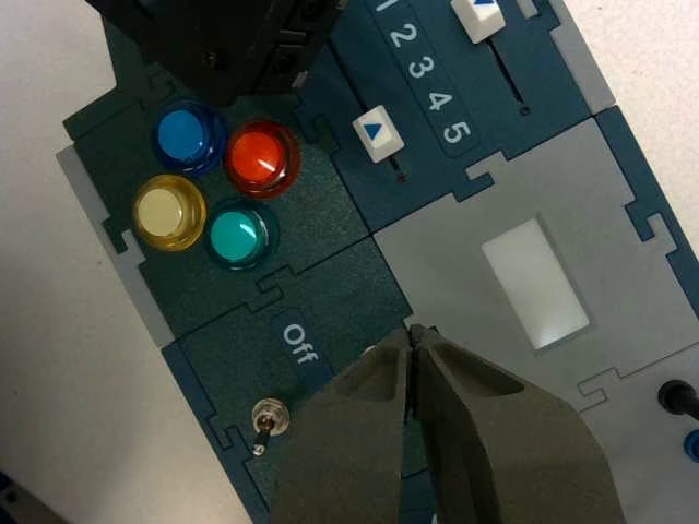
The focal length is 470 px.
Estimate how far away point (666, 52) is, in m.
0.26
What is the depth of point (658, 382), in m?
0.19
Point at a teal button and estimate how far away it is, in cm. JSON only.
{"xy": [238, 229], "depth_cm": 19.1}
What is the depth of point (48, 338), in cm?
30.3
